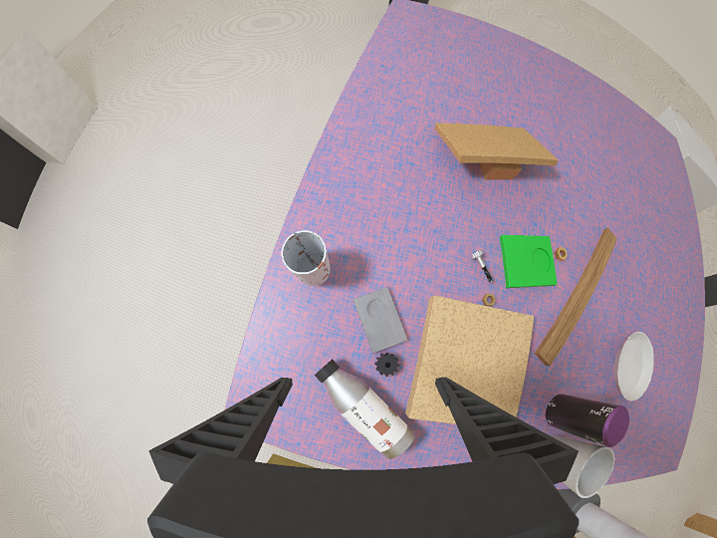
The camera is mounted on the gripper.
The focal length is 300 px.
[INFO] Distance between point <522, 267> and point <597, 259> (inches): 6.7 in
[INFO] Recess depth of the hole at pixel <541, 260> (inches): 0.2 in
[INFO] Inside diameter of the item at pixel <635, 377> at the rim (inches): 4.8 in
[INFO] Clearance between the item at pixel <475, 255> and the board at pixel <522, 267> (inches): 1.0 in
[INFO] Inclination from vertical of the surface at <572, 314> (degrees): 89°
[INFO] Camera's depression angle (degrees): 77°
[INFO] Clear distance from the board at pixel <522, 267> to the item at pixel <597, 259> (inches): 1.4 in
